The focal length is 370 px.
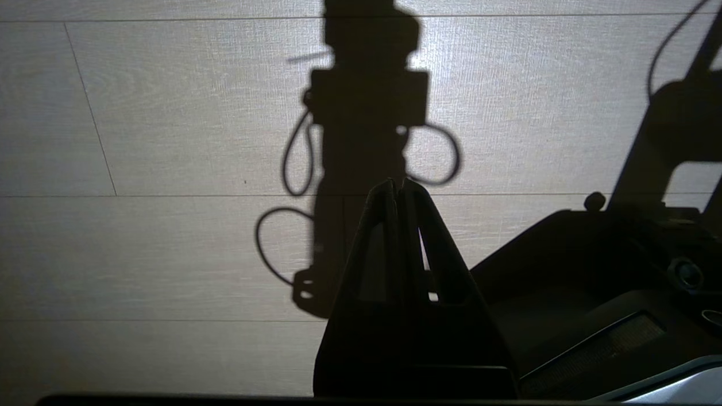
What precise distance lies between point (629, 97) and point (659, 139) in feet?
0.218

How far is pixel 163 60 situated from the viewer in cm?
40.6

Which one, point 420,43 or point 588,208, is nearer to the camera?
point 420,43

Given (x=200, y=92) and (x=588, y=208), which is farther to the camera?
(x=588, y=208)

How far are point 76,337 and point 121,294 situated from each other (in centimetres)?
12.5

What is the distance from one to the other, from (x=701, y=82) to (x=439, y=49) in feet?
0.949

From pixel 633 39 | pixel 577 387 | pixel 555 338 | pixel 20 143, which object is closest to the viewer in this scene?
pixel 577 387

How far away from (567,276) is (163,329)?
58.4cm

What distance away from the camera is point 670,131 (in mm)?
422

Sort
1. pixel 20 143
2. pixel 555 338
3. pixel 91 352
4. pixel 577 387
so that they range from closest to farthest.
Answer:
1. pixel 577 387
2. pixel 555 338
3. pixel 20 143
4. pixel 91 352

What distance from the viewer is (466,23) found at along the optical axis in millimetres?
386

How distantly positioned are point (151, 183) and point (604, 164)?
54.9 cm

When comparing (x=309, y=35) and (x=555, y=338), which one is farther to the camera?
(x=309, y=35)

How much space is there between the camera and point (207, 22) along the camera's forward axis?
391 millimetres

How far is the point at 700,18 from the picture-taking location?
37.9cm

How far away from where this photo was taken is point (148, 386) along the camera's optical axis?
0.612 m

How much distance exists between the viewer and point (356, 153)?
44.1 cm

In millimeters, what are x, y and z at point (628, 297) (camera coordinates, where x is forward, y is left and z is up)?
(306, -224, -79)

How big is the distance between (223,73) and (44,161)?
0.846ft

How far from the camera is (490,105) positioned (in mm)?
417

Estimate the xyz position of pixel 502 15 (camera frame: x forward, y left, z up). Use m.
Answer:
(0.382, -0.145, 0.193)

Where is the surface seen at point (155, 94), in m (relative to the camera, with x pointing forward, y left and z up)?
(0.420, 0.230, 0.122)

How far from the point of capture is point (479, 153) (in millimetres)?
437
